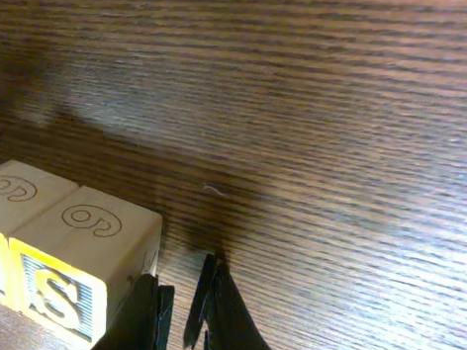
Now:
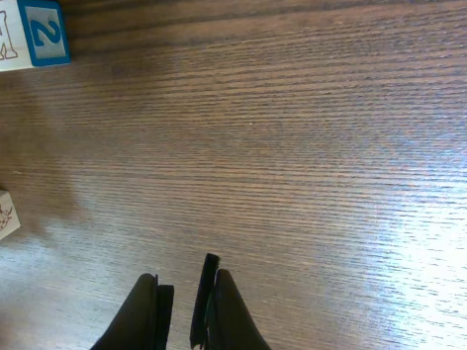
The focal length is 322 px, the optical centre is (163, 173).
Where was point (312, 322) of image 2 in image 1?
out of view
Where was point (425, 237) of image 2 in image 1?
out of view
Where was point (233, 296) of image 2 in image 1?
on the gripper
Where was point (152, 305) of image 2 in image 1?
on the gripper
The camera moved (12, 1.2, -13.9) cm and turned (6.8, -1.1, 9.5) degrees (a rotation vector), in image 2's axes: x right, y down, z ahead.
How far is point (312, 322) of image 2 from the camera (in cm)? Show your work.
Same point in image 1: out of view, so can't triangulate
Depth by eye ≈ 18.2 cm
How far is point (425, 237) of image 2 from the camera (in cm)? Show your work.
Same point in image 1: out of view, so can't triangulate
Depth by eye ≈ 14.4 cm
